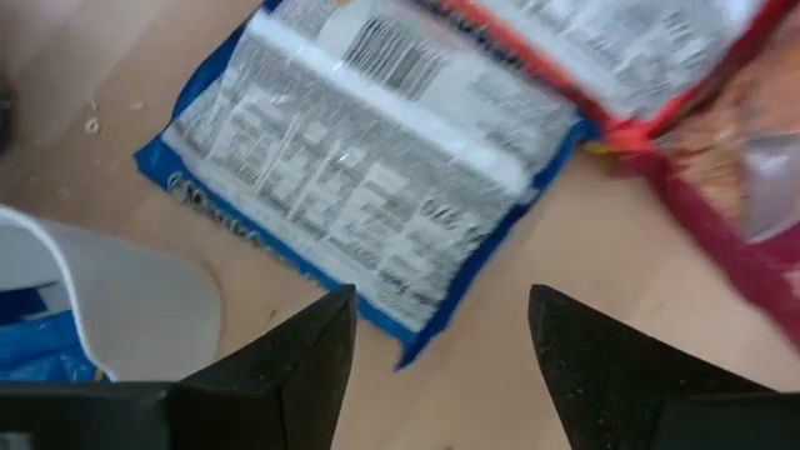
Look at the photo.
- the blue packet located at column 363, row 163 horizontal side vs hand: Left.
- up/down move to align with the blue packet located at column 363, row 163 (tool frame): Up 3.0 cm.
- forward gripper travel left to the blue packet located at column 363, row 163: 3.7 cm.
